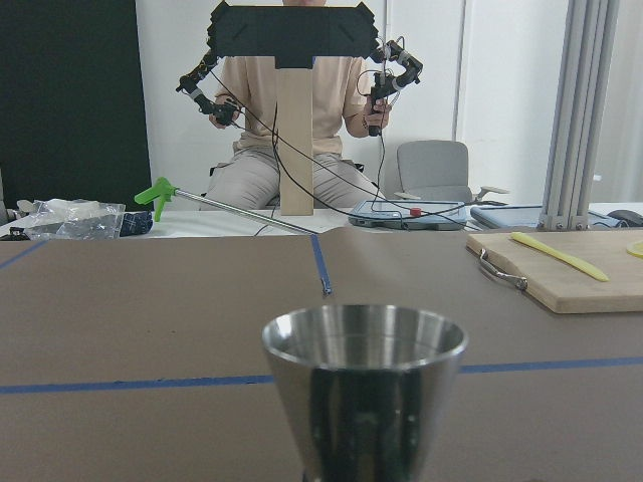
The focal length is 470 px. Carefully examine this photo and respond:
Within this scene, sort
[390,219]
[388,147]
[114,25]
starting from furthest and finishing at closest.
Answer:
[388,147] → [114,25] → [390,219]

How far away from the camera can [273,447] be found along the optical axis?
0.272 metres

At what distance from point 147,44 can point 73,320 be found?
2.243 metres

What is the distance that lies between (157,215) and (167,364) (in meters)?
0.972

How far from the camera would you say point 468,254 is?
627 millimetres

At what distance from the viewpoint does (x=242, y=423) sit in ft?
0.962

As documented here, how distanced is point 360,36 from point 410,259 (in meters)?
0.829

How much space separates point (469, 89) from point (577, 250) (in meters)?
2.254

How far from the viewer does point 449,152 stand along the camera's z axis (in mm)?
2536

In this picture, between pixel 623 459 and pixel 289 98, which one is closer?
pixel 623 459

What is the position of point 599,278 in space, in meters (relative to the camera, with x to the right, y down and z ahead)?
(0.288, 0.036, 0.484)

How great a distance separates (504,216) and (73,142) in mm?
2098

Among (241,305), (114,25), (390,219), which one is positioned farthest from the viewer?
(114,25)

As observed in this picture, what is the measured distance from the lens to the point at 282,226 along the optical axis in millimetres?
1042

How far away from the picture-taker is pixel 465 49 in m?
2.534

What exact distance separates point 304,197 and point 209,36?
19.04 inches

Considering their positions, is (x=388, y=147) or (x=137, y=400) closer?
(x=137, y=400)

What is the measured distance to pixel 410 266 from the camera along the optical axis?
22.95 inches

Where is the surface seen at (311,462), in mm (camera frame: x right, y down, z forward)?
(-4, 91, 195)

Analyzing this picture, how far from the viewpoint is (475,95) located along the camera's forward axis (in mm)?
2616

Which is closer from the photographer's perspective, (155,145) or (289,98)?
(289,98)

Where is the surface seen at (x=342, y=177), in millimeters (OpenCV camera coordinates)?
(68, -226, 1592)

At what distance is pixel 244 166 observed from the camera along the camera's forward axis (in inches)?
63.19
